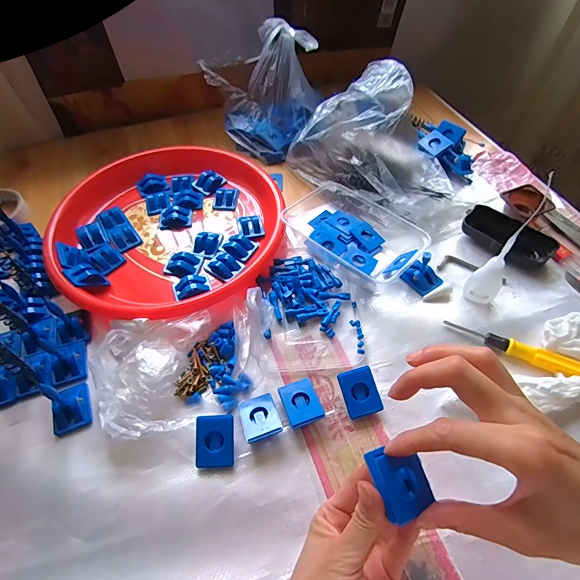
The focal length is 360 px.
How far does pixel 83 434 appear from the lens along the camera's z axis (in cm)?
34.6

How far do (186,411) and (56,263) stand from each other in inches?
9.73

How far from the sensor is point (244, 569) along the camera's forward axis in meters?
0.28

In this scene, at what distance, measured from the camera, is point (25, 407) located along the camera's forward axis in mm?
366

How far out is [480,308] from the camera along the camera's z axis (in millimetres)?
423

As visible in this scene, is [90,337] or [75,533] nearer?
[75,533]

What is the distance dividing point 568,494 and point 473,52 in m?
1.21

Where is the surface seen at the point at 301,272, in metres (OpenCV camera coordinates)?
(0.014, -0.022, 0.449)

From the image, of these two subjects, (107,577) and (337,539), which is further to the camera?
(107,577)

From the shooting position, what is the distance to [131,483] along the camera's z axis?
0.32m

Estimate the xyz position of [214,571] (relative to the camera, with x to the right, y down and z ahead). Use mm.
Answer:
(-59, 221, 284)

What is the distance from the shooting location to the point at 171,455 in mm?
334

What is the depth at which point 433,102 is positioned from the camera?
69.5 cm

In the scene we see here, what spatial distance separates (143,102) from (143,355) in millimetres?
536

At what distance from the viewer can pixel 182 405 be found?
36.0 cm

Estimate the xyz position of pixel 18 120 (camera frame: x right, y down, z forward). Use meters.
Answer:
(-0.459, -0.287, 0.612)

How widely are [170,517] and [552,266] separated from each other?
1.666 ft

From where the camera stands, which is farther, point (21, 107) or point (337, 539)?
point (21, 107)

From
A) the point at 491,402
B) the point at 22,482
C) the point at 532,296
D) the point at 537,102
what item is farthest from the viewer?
the point at 537,102

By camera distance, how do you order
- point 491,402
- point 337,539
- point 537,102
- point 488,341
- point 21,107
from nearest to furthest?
point 491,402 < point 337,539 < point 488,341 < point 21,107 < point 537,102

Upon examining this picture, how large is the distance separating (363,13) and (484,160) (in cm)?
36.2

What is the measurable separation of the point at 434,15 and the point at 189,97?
0.47 meters

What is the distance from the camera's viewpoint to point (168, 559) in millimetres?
291
